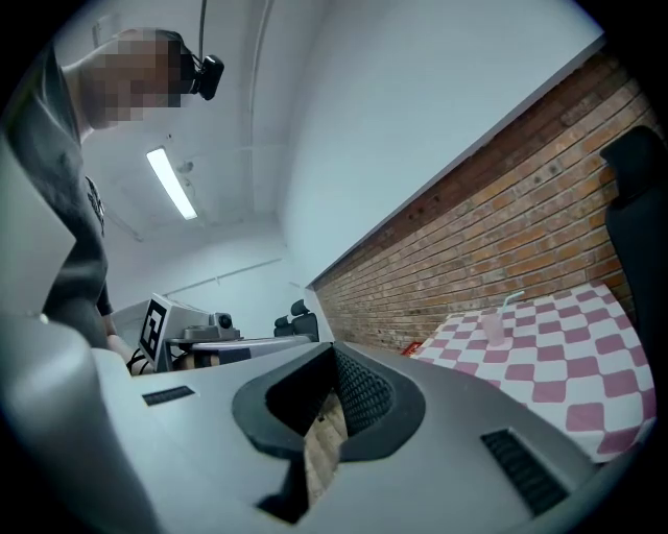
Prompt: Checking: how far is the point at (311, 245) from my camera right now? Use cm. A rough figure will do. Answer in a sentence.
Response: Along the camera's viewing axis, the point at (311, 245) is 202 centimeters out.

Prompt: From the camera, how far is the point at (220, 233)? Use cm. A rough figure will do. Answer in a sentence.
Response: The depth of the point at (220, 233) is 274 centimeters.

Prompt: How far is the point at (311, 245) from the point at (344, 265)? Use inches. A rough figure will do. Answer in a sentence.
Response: Taking depth into account, the point at (311, 245) and the point at (344, 265) are 22 inches apart.

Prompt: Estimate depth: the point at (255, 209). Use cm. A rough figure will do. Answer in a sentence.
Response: The camera is separated from the point at (255, 209) by 285 centimeters.

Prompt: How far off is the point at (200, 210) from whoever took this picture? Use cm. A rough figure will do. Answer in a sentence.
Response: The point at (200, 210) appears at a camera distance of 220 centimeters.

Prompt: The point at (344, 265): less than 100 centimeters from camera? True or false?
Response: false

